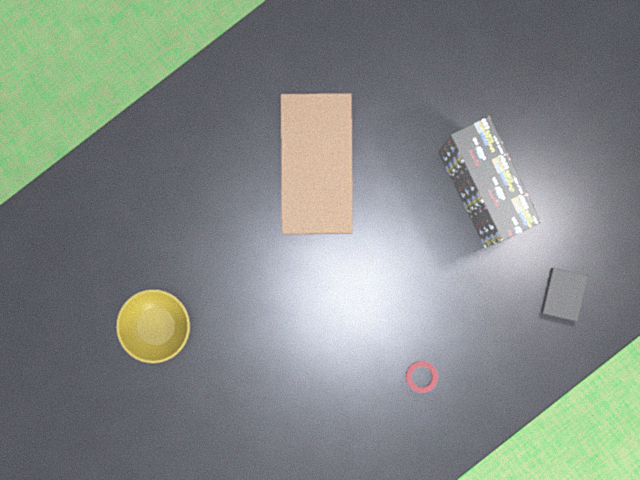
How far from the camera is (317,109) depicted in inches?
82.30

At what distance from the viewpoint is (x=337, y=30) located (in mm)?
2127

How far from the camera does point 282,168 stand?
2086 mm

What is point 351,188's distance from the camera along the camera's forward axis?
208.4 centimetres

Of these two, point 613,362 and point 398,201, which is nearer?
point 398,201

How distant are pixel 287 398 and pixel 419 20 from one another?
2.022 ft

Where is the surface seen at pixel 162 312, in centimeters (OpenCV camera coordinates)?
(-24.0, 11.1, 210.2)

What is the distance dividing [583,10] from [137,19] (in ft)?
3.851

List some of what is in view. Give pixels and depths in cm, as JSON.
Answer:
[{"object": "bowl", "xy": [153, 326], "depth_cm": 210.1}, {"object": "block", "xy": [564, 294], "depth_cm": 207.9}]

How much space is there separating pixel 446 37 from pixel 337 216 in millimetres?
328

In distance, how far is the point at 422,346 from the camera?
2103 mm

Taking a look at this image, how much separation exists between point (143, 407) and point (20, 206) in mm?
362

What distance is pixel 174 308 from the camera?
6.863ft

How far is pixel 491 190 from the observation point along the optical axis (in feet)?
6.244

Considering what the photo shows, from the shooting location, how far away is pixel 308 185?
2085mm

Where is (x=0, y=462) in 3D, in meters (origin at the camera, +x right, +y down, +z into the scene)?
(-0.486, 0.339, 2.095)

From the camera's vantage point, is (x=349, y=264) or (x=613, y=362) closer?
(x=349, y=264)
